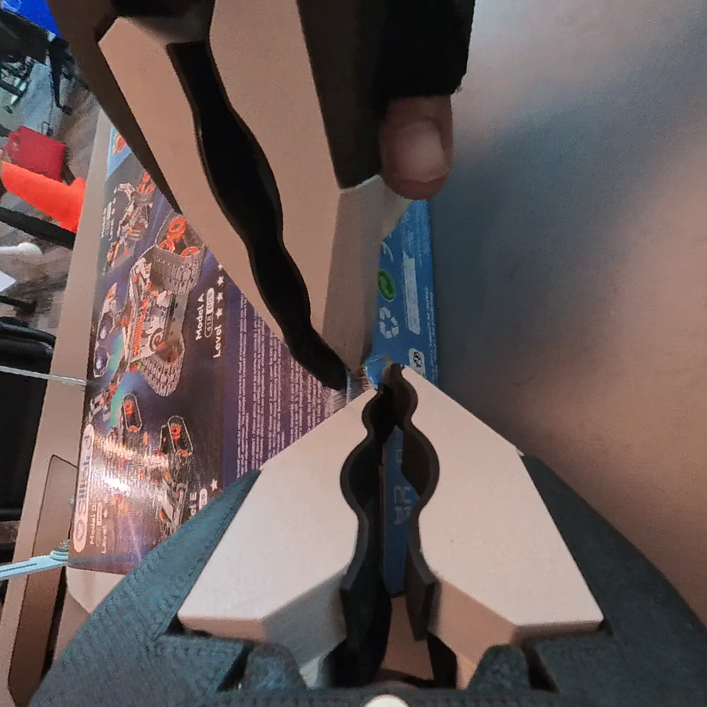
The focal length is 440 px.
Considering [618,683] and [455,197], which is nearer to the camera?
[618,683]

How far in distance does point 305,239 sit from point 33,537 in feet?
1.825

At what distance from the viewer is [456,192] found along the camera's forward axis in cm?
20.9

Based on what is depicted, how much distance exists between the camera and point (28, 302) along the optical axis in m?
3.681

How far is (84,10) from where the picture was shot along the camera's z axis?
0.121 metres

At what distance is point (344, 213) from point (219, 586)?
8.3 centimetres

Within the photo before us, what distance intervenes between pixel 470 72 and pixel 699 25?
0.091 meters

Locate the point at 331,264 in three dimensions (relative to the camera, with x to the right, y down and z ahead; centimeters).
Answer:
(-0.5, -2.1, 11.8)

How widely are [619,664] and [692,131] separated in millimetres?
167

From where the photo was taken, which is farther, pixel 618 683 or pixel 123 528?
pixel 123 528

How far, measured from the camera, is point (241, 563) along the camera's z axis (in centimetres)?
6.9

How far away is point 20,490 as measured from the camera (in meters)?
1.260

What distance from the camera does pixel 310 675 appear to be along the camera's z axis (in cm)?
7.1

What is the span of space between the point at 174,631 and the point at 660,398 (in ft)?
0.473

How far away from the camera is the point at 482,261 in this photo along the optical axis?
190mm

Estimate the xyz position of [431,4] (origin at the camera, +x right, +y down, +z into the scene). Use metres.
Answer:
(0.017, -0.071, 0.103)

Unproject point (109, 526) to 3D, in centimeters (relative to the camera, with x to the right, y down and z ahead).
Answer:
(-12.8, 9.3, 23.3)

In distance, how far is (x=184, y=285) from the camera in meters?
0.232

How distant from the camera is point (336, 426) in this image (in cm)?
10.4

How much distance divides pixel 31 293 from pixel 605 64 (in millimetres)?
4335
